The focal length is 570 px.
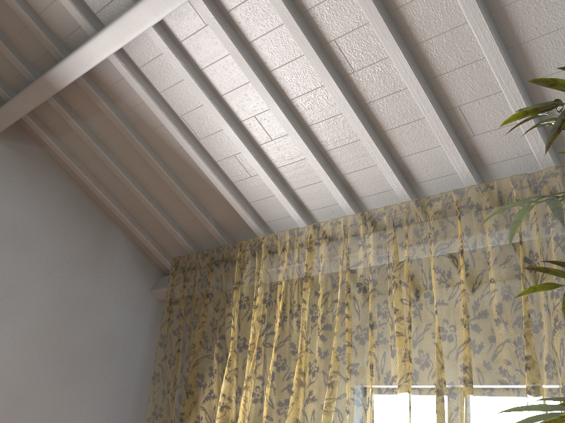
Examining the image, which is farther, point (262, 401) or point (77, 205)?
point (262, 401)

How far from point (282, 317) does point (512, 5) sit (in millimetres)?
11740

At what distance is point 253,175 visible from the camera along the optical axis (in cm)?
406

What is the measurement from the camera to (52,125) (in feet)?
15.1

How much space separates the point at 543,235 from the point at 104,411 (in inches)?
301

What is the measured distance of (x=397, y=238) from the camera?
11997 mm

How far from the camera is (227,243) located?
4.65m

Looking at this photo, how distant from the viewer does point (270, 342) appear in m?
13.7

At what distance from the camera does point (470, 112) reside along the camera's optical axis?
3036 millimetres

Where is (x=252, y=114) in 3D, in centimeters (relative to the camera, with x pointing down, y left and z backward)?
(-62, 19, -367)

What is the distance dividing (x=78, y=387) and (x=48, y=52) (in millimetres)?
2625

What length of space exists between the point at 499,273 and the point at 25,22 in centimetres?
926

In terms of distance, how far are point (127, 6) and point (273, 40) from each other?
905 millimetres

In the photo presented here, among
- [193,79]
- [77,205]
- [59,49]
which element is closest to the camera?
[193,79]

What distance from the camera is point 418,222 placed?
1144 cm

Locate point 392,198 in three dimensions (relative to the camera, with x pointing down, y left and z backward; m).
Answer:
(-0.08, -0.71, -3.68)

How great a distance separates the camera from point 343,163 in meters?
3.64

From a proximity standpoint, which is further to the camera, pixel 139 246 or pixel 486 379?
pixel 486 379

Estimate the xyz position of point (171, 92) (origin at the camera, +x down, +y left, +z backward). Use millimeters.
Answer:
(-785, 734, -3819)

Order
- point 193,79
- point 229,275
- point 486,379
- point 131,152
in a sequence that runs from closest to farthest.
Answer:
point 193,79 < point 131,152 < point 486,379 < point 229,275

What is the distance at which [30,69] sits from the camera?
4171 millimetres

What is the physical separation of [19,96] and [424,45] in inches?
111

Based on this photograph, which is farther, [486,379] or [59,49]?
[486,379]
